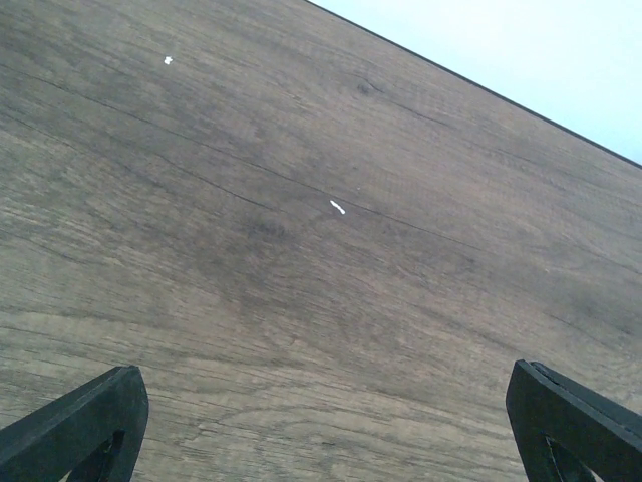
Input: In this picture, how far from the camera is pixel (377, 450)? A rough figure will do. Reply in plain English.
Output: Depth: 24 cm.
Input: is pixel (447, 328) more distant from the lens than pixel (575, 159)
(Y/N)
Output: N
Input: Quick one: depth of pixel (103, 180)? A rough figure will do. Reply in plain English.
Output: Around 26 cm.
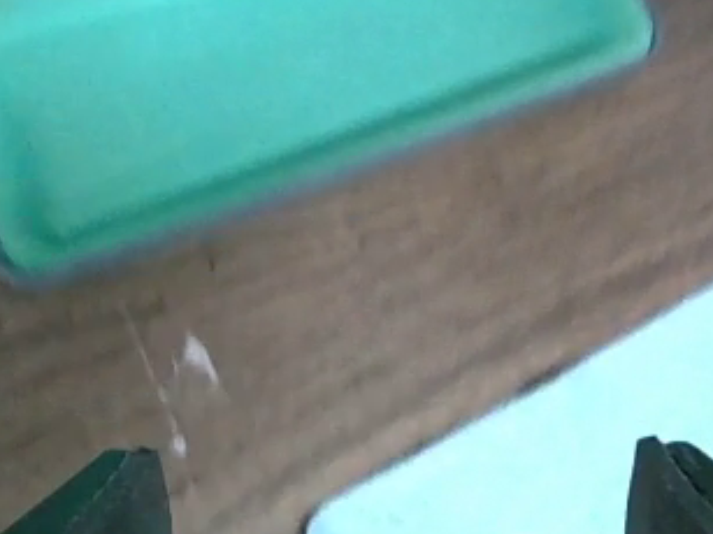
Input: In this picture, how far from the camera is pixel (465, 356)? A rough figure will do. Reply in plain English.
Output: Depth: 21 cm.
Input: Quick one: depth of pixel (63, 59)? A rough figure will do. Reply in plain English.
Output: Around 20 cm.
